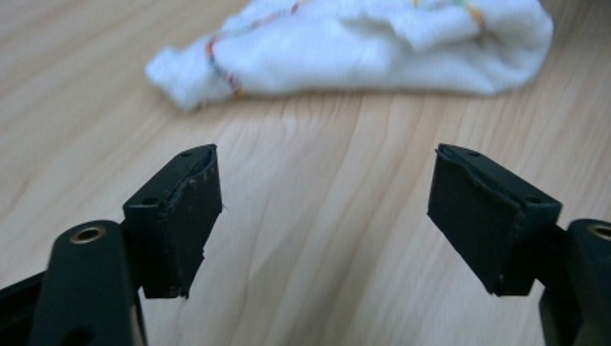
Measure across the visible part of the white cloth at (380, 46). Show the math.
True span: about 21.3 cm
Edge pixels: (155, 58), (551, 38)
Span in the image = sqrt((551 - 155)^2 + (58 - 38)^2) = 397 px
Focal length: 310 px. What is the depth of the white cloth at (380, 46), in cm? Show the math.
Depth = focal length * true span / span in the image = 310 * 21.3 / 397 = 16.6 cm
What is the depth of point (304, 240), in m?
0.135
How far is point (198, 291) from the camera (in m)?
0.124
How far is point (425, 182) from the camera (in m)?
0.150
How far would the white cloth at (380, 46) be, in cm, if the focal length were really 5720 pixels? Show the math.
Depth = focal length * true span / span in the image = 5720 * 21.3 / 397 = 306.9 cm
